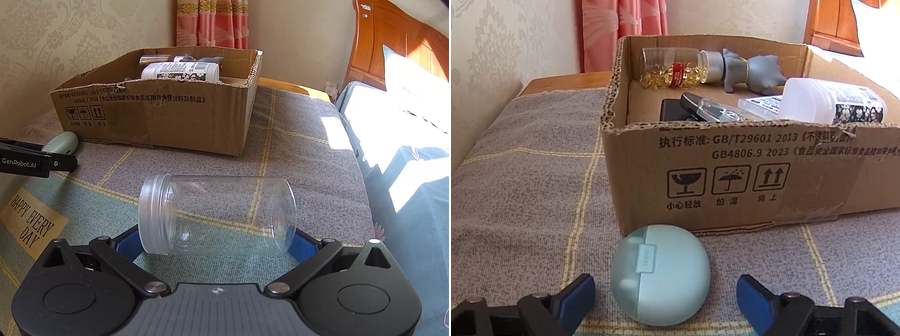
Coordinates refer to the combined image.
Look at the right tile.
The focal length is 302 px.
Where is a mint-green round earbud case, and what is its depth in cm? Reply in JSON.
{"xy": [660, 274], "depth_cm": 14.1}
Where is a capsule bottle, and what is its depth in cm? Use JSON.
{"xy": [674, 67], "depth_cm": 29.7}
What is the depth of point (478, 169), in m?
0.224
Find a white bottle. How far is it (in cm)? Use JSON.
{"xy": [832, 99], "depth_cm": 17.3}
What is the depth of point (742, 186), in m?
0.161
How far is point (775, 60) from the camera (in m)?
0.308
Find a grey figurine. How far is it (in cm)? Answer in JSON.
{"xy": [755, 67], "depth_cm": 29.9}
